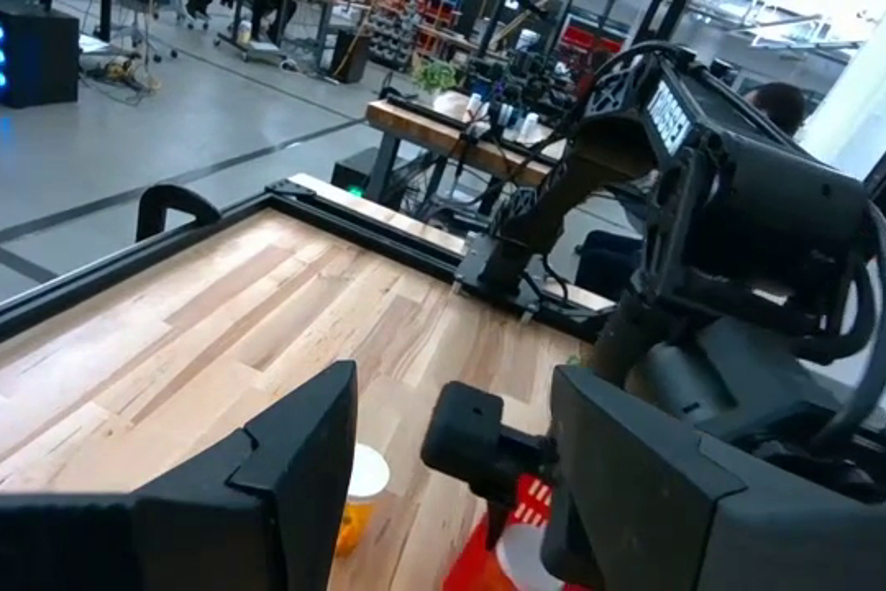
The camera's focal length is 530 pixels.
Q: How far above or below the gripper's pointing line does the white cap at [368, 483] sit in the in-hand camera, in cm? Count up as positive.
A: -17
Q: remaining end effector advance to the white cap at [368, 483], in cm?
A: 18
Q: You're trying to reach the white cap at [368, 483]. Move left or right?
A: left
Q: Alignment to the red basket at [532, 511], two components please: lateral and vertical. (in cm) Count right and up as positive.
A: [6, -18]
Q: Teleop check — nudging the hand 30 cm forward, would it still be short of the red basket at [532, 511]? (yes/no)
A: no
